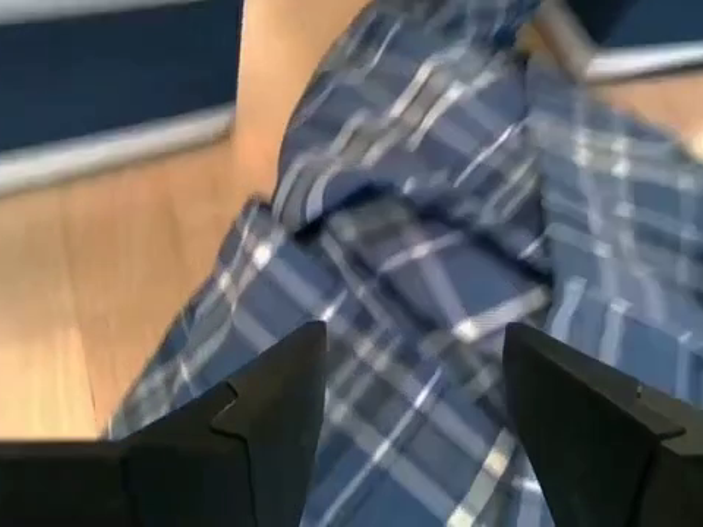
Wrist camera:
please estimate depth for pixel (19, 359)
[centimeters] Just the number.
18.3
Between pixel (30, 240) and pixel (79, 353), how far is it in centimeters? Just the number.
5.4
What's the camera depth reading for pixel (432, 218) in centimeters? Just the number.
16.3
